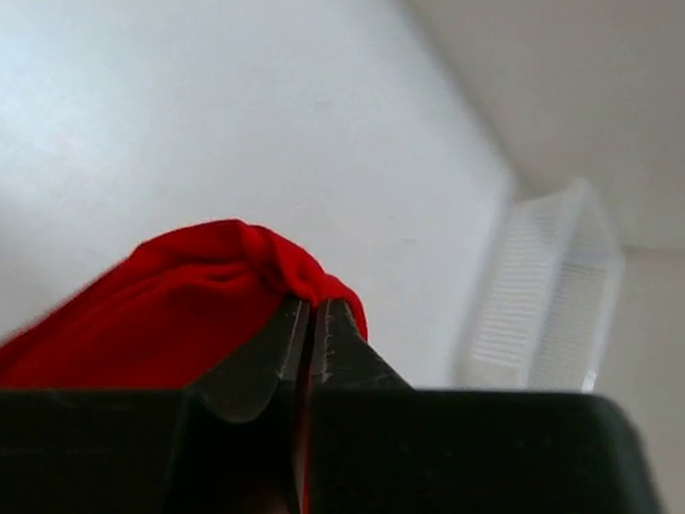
Q1. Compute the depth of pixel (338,111) in camera coordinates. Report lengths in millimeters. Format: JSON
A1. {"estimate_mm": 538}

Q2. Depth check: which is nearer the camera, pixel (377,115) or pixel (54,241)? Format: JSON
A2. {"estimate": "pixel (54,241)"}

Q3. Say which is more distant from the camera: pixel (483,127) or pixel (50,24). Format: JSON
A3. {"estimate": "pixel (483,127)"}

Q4. does pixel (560,189) exceed 2000 mm in distance from the camera
Format: JSON
A4. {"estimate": false}

Q5. From the camera, how far is pixel (622,275) (millimeters)? Format: JSON
A5. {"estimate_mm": 928}

Q6. dist pixel (54,241) to pixel (338,111) (millimeters)? Format: JSON
A6. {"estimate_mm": 299}

